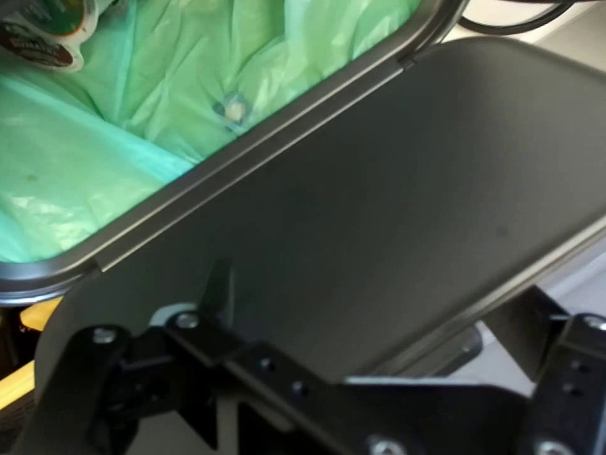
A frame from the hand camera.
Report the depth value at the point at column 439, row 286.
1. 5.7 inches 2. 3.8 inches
1.
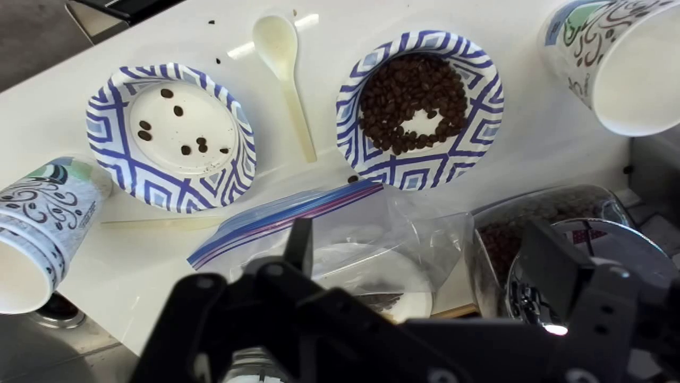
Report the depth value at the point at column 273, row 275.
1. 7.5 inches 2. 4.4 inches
2.
